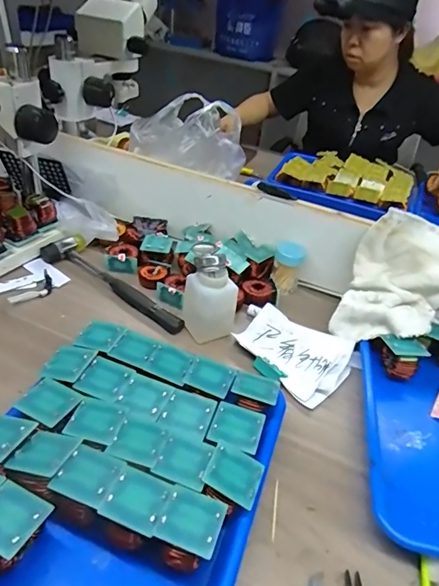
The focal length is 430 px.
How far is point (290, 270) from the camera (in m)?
0.651
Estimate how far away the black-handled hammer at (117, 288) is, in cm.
63.6
